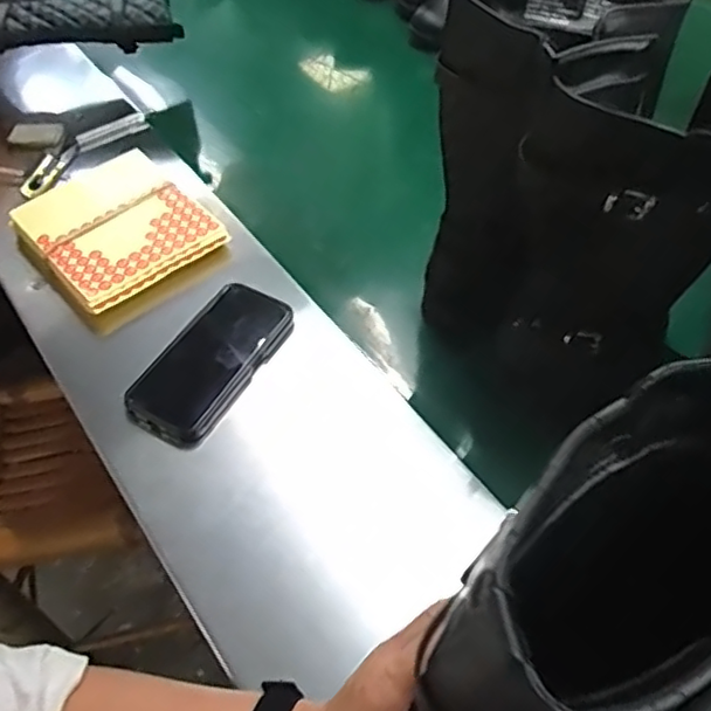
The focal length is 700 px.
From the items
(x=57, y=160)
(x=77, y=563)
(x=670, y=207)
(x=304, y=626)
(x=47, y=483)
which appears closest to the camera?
(x=670, y=207)

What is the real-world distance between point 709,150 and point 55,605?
4.184 feet

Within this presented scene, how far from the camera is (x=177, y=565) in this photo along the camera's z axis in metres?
0.532

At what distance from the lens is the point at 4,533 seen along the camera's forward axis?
2.687ft

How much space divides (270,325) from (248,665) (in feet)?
0.958

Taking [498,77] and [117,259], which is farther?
[117,259]

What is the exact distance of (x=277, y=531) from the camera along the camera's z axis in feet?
1.811

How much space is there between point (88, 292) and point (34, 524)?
35.6 centimetres

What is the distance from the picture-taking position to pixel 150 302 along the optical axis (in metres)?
0.705

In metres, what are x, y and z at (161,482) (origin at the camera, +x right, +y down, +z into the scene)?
(-0.159, 0.105, 0.577)

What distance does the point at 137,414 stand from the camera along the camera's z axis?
0.609 m

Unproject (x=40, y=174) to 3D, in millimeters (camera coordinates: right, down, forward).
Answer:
(-355, -203, 788)

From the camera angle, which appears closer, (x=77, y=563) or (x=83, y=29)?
(x=83, y=29)

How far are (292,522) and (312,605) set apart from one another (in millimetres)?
67

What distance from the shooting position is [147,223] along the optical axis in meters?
0.726

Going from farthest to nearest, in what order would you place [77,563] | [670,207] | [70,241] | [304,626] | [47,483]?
1. [77,563]
2. [47,483]
3. [70,241]
4. [304,626]
5. [670,207]

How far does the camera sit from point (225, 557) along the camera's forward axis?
0.536 meters

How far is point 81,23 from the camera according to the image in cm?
83.4

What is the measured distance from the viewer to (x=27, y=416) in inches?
36.46

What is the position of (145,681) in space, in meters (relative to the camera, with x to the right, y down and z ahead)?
(-0.127, 0.196, 0.422)

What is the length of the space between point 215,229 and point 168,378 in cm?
18.0

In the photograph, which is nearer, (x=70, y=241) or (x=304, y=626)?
(x=304, y=626)

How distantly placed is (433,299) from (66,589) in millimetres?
978
